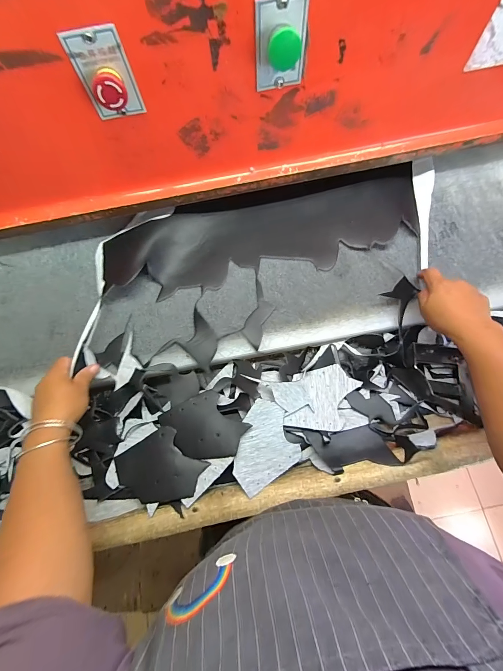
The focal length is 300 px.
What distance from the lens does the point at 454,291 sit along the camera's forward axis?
1.384 ft

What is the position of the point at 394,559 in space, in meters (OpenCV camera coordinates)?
(0.102, 0.160, 0.211)

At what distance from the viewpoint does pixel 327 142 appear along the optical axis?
502mm

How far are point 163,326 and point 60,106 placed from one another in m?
0.32

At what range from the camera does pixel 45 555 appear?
0.960 feet

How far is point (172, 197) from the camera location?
518 mm

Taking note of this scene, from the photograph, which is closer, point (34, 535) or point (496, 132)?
point (34, 535)

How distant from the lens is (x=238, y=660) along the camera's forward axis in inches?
6.74

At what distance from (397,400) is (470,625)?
32.3cm

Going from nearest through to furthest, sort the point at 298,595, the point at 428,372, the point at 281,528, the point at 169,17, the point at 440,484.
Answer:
the point at 298,595
the point at 281,528
the point at 169,17
the point at 428,372
the point at 440,484

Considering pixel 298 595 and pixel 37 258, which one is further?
pixel 37 258

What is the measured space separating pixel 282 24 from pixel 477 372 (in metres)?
0.48

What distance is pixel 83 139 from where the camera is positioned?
0.42m

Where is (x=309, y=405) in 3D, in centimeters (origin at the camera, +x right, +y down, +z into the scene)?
(9.0, 11.0, 46.2)

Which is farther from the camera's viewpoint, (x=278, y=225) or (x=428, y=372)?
(x=278, y=225)

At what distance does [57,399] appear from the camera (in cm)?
39.5

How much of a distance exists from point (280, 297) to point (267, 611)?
1.346ft

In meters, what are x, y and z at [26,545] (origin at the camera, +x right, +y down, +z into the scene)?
(-0.221, 0.207, 0.292)

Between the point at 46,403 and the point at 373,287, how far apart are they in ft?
1.74

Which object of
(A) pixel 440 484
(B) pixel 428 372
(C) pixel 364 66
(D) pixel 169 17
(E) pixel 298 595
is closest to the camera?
(E) pixel 298 595

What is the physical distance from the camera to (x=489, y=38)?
394mm

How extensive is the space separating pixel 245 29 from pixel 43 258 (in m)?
0.49

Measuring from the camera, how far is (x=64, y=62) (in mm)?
333
